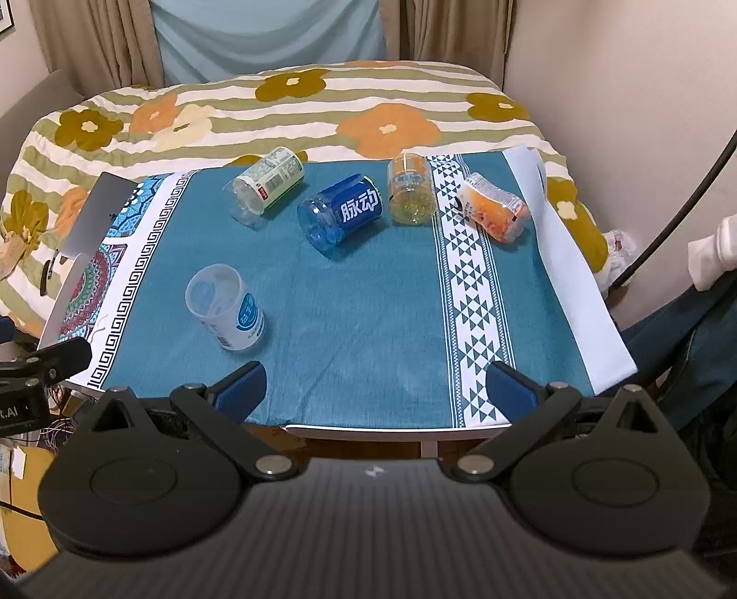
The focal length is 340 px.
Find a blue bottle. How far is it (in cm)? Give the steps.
Location: (331, 215)
Edge pixels: (303, 231), (378, 192)
Apparent size = sqrt((378 - 303)**2 + (231 - 192)**2) = 85 px
Real size ~ 10.0 cm
Depth = focal length * real size / apparent size = 340 * 10.0 / 85 = 40.0 cm
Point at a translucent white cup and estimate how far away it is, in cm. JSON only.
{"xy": [216, 296], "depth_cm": 31.8}
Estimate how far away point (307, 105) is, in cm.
97.3
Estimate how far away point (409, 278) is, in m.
0.39
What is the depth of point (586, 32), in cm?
66.7
